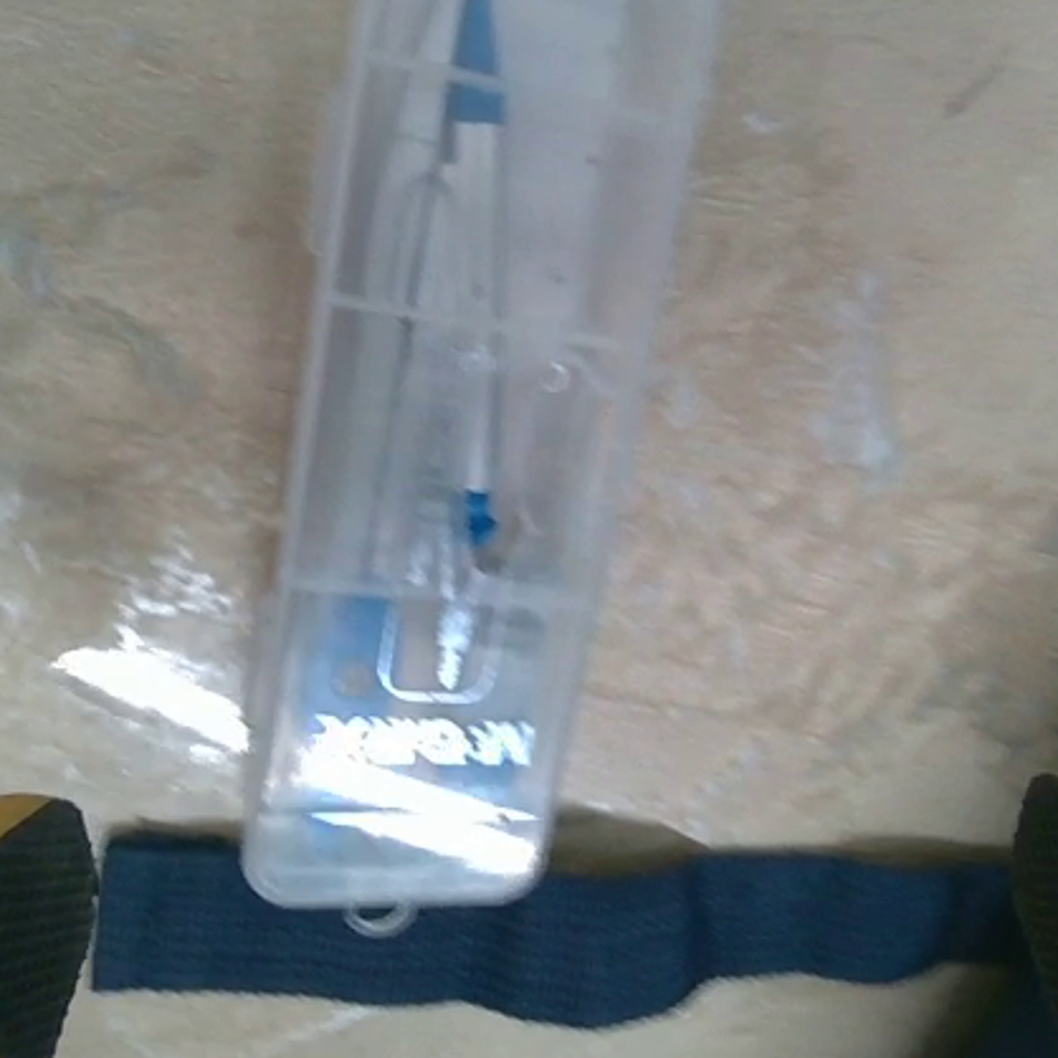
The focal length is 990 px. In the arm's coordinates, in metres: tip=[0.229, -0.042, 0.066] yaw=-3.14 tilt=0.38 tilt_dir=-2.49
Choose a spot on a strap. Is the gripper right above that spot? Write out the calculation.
Strap: at (745, 940)
Spot straight below the gripper: (432, 623)
Gap right in the image ≈ 0.053 m
Gap up in the image ≈ -0.064 m
Image right, in the arm's axes = (cos(yaw), sin(yaw)) = (cos(-3.14), sin(-3.14)) = (-1.000, -0.002)
Image up, in the arm's axes = (-sin(yaw), cos(yaw)) = (0.002, -1.000)
Move = gap right * image right + gap up * image up = 0.053 * (-1.000, -0.002) + (-0.064) * (0.002, -1.000) = (-0.053, 0.064) m
New position = tip + move = (0.229, -0.042) + (-0.053, 0.064) = (0.176, 0.022) m
Distance to move = sqrt((-0.053)^2 + 0.064^2) = 0.083 m
Lined up (within 0.02 m)? 0.083 >= 0.02, so no
